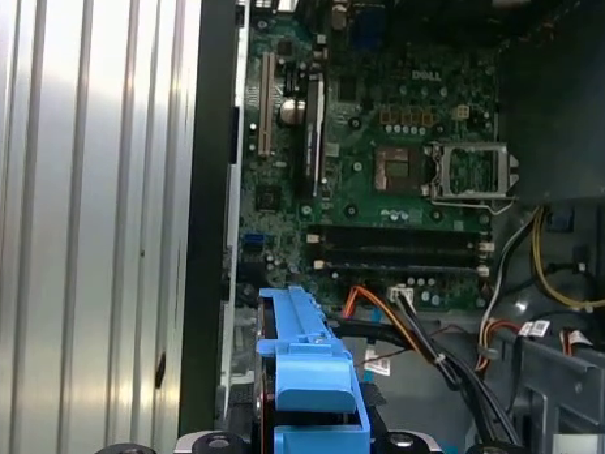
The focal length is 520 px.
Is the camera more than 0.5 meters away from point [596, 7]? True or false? false
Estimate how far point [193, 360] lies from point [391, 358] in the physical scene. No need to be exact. 0.23 meters
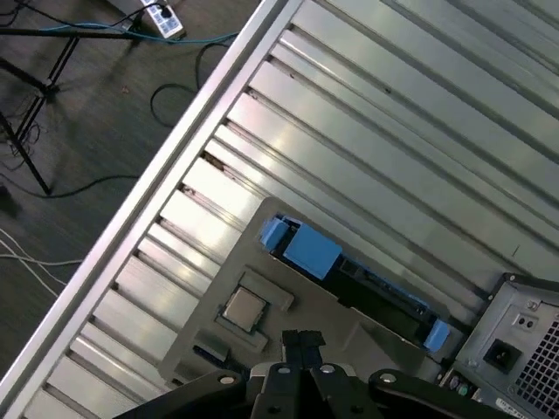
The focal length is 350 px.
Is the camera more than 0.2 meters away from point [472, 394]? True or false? true
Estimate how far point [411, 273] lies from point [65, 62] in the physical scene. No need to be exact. 1.29 meters
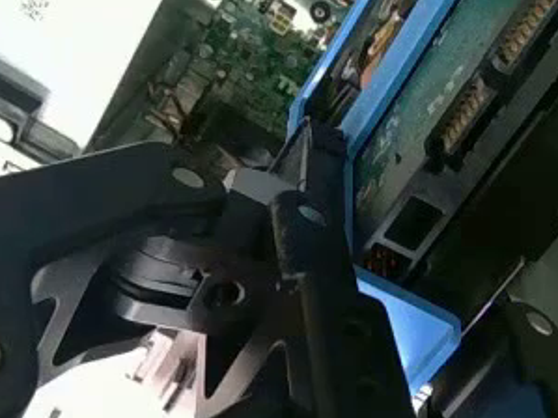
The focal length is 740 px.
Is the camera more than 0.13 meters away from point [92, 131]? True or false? true
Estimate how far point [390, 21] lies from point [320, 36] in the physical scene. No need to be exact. 0.25 meters
